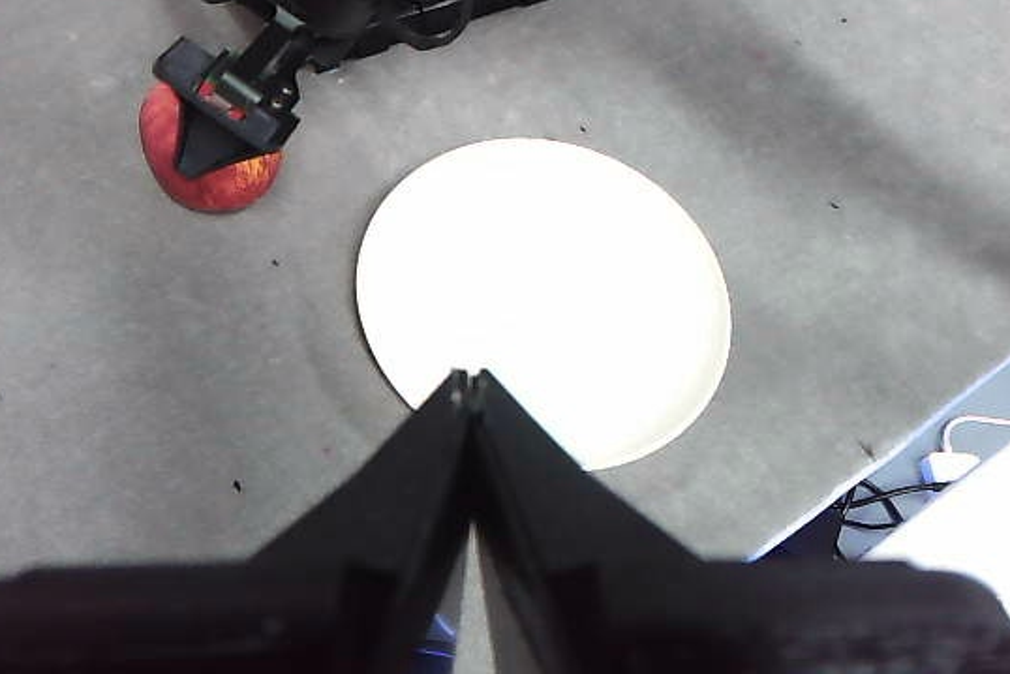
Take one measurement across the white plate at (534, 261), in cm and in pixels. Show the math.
Physical span ≈ 20.9 cm
Edges: (366, 231), (726, 357)
Span in pixels = √((726 - 366)² + (357 - 231)²) = 381 px
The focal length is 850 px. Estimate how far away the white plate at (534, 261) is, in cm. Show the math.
Distance = focal length × physical span / span in pixels = 850 × 20.9 / 381 = 46.6 cm
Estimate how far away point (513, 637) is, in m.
0.091
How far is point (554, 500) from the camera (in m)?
0.089
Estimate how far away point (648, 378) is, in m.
0.451
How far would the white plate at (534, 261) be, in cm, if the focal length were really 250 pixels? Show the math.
Distance = focal length × physical span / span in pixels = 250 × 20.9 / 381 = 13.7 cm
